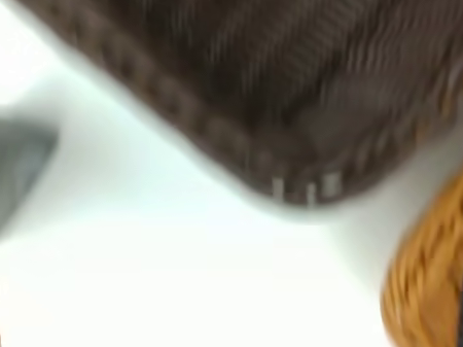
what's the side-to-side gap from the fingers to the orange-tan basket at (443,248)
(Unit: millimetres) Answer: 85 millimeters right
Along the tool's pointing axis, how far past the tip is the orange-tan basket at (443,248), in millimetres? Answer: 104 millimeters
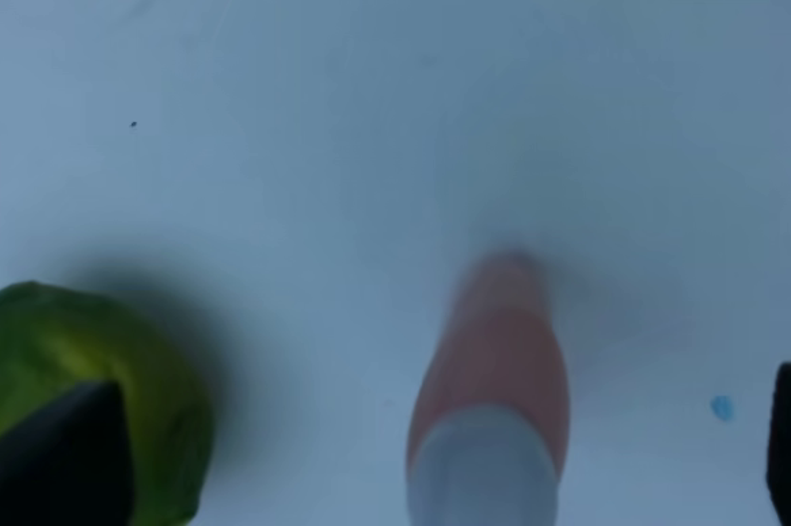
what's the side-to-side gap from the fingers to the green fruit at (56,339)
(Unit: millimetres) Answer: 104 millimeters left
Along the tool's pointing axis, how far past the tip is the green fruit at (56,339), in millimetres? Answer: 96 millimeters
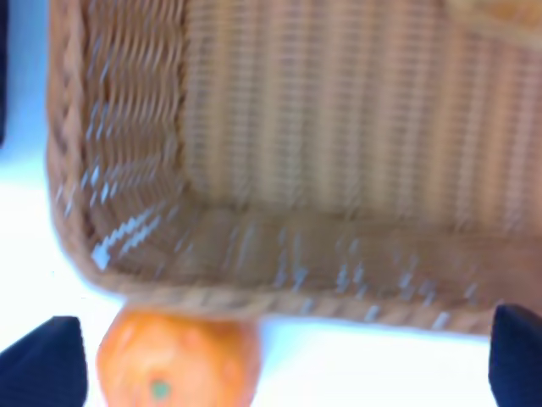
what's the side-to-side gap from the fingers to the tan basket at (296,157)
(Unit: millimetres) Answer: 8 millimeters right
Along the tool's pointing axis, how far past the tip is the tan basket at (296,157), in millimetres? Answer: 126 millimeters
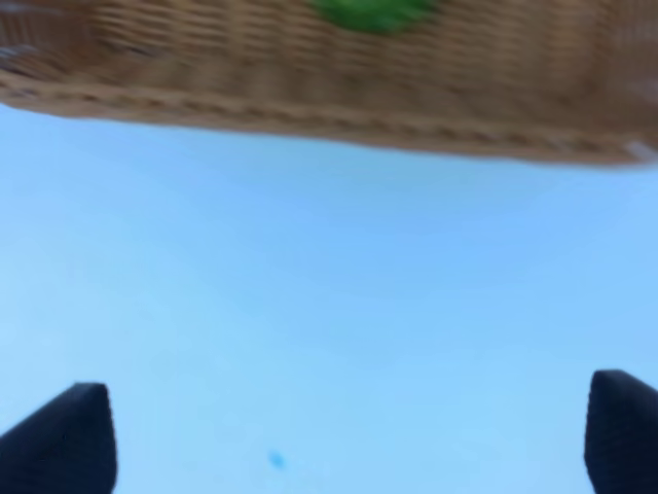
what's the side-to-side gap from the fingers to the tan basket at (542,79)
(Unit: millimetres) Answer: 97 millimeters right
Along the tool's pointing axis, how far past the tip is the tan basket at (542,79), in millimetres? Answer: 203 millimeters
